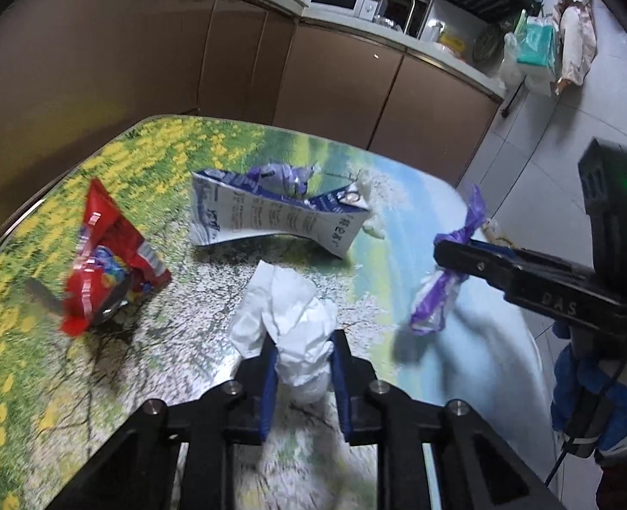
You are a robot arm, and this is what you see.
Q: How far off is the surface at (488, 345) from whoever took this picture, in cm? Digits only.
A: 19.6
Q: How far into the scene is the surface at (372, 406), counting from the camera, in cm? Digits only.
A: 7.0
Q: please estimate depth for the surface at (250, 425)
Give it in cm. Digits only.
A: 6.2
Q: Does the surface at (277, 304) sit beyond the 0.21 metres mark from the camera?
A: No.
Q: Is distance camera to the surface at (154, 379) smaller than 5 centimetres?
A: No.
